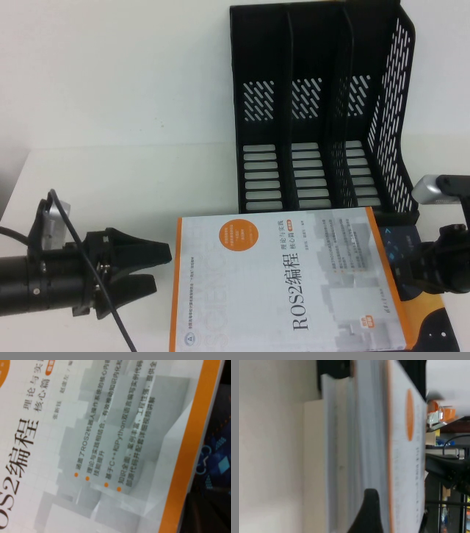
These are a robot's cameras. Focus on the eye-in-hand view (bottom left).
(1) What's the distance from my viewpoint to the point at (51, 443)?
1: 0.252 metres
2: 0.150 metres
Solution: 2: 0.150 metres
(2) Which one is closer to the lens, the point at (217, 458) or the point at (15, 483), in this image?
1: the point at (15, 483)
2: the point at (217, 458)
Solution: 2: the point at (217, 458)
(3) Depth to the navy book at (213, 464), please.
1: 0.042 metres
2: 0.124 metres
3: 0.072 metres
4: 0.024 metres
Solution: 2: 0.124 metres
